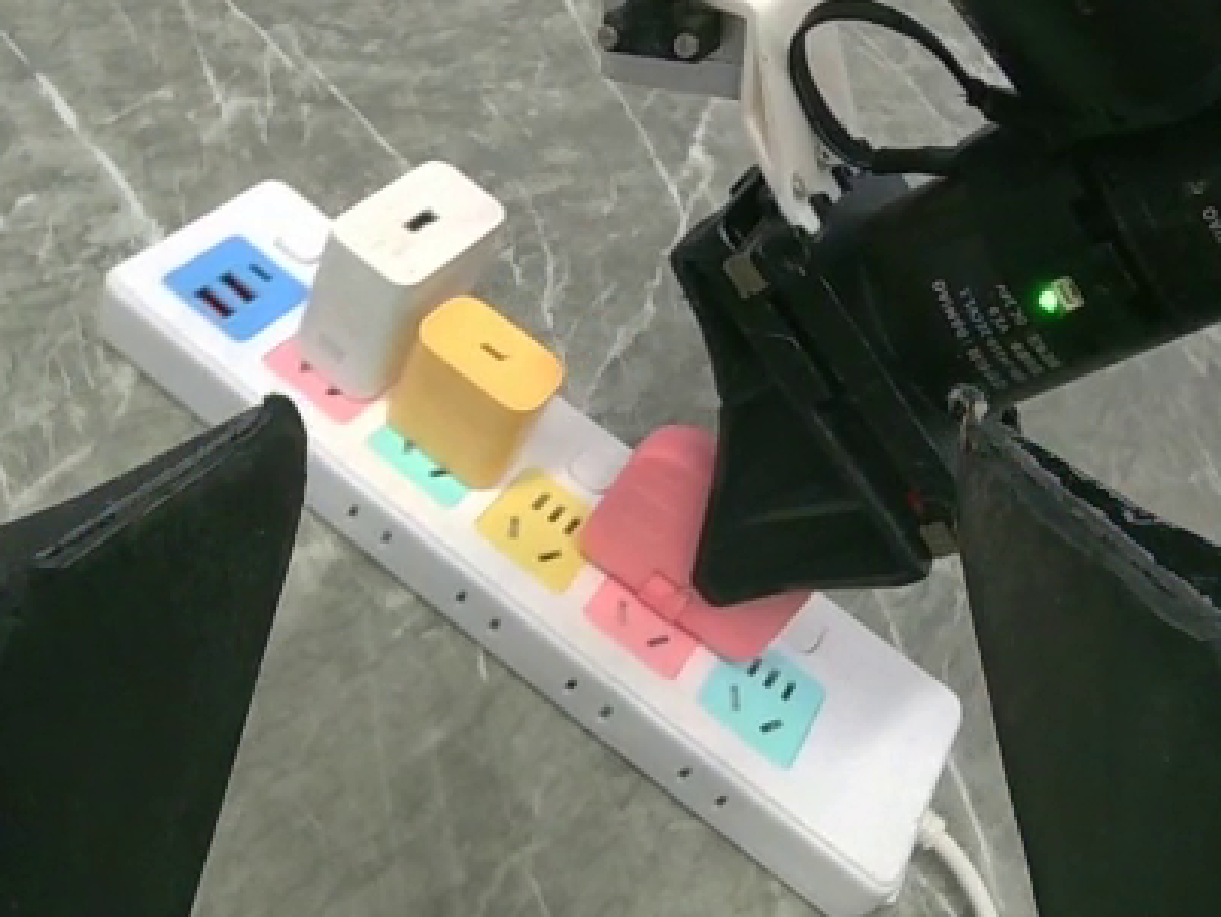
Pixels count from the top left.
Down or up: in the picture, where is the orange plug near (x=472, y=384) compared with the strip near (x=618, y=702)?
Up
To bring the white plug near (x=405, y=256) to the strip near (x=618, y=702), is the motion to the right or to the left in the image?
Right
The white plug near (x=405, y=256) narrower than 22 millimetres?
No
